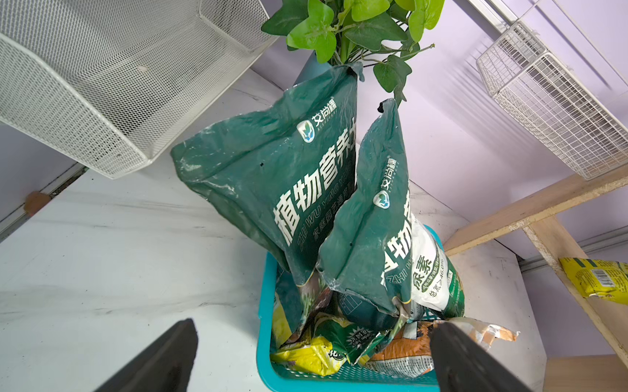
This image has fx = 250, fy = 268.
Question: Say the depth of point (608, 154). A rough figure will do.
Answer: 0.42 m

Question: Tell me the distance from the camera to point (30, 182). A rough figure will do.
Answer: 0.31 m

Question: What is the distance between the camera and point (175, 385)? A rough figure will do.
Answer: 0.08 m

